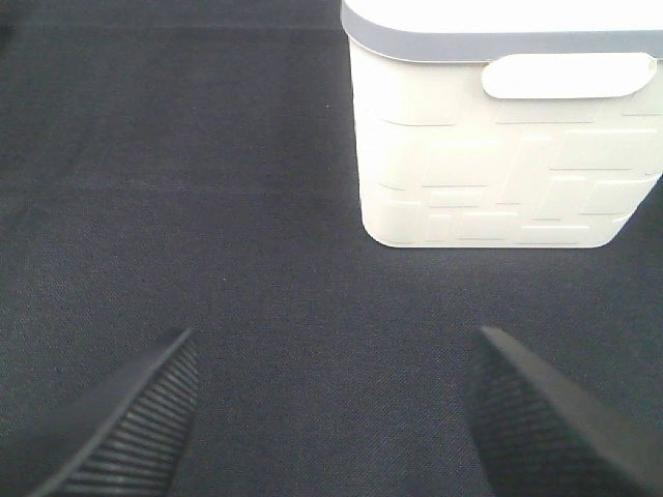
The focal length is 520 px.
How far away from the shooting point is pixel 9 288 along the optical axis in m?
0.41

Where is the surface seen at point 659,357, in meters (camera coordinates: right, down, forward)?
(0.230, 0.089, 0.368)

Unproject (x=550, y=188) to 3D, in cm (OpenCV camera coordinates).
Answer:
(14.7, -2.8, 35.2)

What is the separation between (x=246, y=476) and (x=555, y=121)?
282mm

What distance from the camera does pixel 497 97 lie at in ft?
0.93

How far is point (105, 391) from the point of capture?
90 millimetres

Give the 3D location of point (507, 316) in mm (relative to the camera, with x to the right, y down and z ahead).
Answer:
(132, 64, 391)

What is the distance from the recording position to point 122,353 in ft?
1.24

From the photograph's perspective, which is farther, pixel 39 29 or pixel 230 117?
pixel 39 29

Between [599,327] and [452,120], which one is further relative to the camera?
[599,327]

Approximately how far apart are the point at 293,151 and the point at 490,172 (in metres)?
0.22

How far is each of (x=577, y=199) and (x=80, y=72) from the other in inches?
20.63

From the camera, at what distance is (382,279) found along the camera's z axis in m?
0.41

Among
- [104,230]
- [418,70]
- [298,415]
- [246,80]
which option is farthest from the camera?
[246,80]

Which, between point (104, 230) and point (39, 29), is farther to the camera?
point (39, 29)

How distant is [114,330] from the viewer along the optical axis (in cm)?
38.8

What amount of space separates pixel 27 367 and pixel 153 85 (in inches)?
12.63

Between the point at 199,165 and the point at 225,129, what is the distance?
5.2cm

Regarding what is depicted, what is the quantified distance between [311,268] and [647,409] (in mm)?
253

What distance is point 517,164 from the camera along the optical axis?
13.01 inches

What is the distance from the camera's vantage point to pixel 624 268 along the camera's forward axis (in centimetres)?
41.5

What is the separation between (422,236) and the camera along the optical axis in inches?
16.13

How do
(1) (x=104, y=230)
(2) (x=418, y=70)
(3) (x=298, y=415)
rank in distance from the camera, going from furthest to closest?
1. (1) (x=104, y=230)
2. (3) (x=298, y=415)
3. (2) (x=418, y=70)
